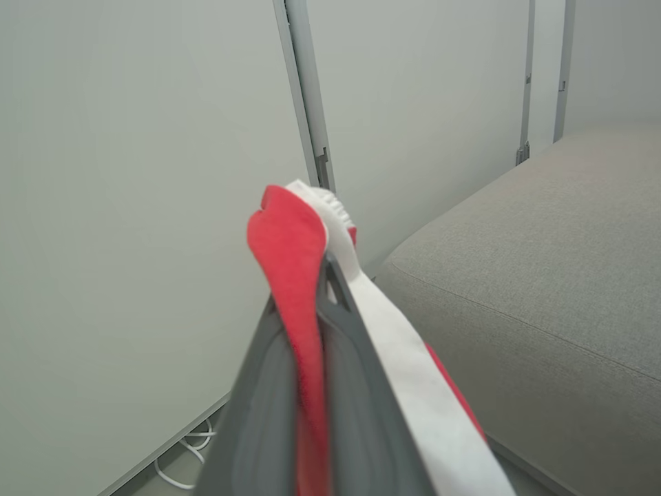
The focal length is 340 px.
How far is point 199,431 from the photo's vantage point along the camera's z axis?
746 millimetres

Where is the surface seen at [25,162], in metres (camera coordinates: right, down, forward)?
(-0.408, -0.114, 0.420)

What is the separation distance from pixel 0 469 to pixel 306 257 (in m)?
0.744

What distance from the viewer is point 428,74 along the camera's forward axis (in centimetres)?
92.9

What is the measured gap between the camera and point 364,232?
0.923 m

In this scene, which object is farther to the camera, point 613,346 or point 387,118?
point 387,118

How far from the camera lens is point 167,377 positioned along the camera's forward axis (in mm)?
652

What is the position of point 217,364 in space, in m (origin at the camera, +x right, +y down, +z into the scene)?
(-0.244, 0.252, 0.725)

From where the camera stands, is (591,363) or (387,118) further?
(387,118)

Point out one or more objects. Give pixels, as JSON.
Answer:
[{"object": "red fabric", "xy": [291, 269]}]

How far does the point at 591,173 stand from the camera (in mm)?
705

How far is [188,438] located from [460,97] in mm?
1209

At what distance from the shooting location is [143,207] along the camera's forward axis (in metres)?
0.537

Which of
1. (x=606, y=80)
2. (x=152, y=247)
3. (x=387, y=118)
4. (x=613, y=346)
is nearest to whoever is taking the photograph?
(x=613, y=346)

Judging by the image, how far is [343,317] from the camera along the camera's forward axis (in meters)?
0.075

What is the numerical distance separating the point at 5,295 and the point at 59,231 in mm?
113

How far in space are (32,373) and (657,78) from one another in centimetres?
174.2

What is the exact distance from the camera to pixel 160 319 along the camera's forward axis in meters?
0.610
